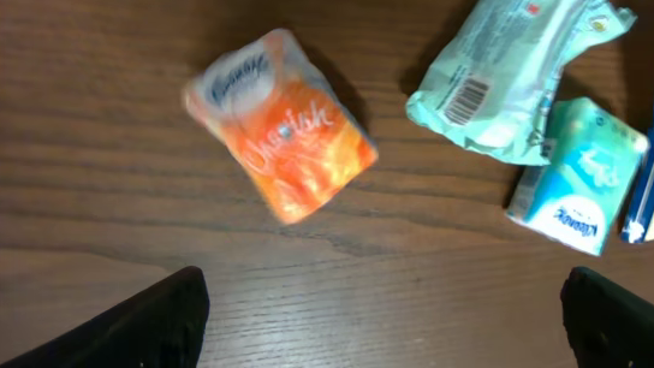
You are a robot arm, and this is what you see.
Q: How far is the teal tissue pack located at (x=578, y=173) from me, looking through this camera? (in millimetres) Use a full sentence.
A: The camera is separated from the teal tissue pack located at (x=578, y=173) by 202 millimetres.
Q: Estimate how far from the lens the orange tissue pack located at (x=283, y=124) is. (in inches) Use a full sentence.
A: The distance from the camera to the orange tissue pack located at (x=283, y=124) is 6.2 inches.
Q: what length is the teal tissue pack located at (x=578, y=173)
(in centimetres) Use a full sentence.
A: The longest visible dimension of the teal tissue pack located at (x=578, y=173) is 7.2 centimetres.
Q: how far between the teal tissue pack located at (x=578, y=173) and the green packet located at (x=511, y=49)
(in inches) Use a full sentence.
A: The straight-line distance between the teal tissue pack located at (x=578, y=173) and the green packet located at (x=511, y=49) is 2.9 inches.
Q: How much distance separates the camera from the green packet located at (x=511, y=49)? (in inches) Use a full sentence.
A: In this image, the depth of the green packet located at (x=511, y=49) is roughly 7.2 inches.
